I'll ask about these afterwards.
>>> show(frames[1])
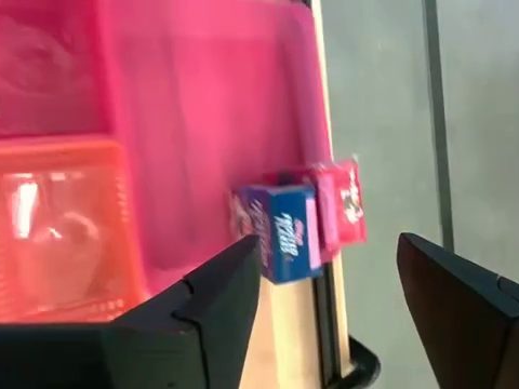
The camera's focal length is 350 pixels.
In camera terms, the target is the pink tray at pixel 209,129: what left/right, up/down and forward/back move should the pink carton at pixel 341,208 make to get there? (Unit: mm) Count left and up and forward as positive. [+128, +79, +78]
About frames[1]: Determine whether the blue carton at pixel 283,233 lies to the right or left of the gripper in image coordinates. left
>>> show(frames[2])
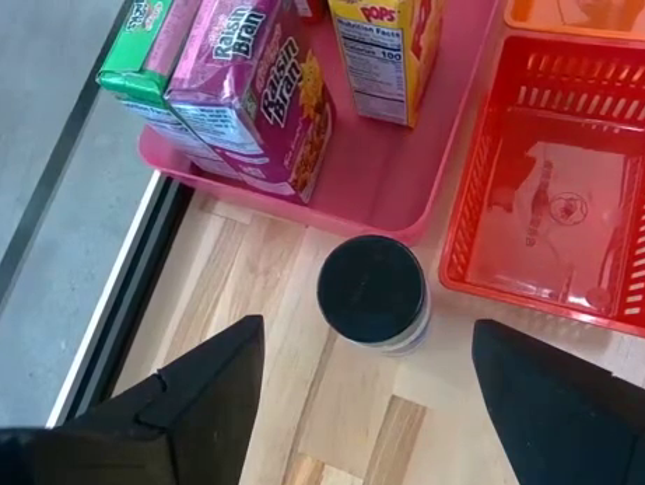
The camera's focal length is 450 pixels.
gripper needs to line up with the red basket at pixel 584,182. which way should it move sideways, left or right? right
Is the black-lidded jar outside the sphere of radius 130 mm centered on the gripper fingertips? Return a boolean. False
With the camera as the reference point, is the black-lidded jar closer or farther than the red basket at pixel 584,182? closer
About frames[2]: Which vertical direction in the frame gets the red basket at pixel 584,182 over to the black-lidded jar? down
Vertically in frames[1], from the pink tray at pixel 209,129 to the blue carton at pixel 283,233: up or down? down
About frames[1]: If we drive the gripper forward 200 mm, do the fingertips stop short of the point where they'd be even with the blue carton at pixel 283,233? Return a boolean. False
